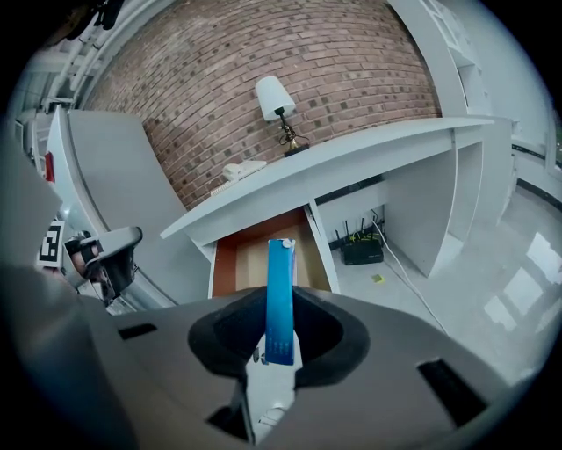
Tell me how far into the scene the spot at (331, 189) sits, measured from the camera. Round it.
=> I'd estimate 26cm.
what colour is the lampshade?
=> The lampshade is white.
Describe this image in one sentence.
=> A wrist or hand-held camera view shows a gripper holding a slim box in front of an open drawer in a white desk, with a lamp on top and a brick wall behind.
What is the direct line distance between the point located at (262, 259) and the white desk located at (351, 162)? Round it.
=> About 35cm, straight-line.
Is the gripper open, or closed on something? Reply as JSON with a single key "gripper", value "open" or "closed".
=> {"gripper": "closed"}
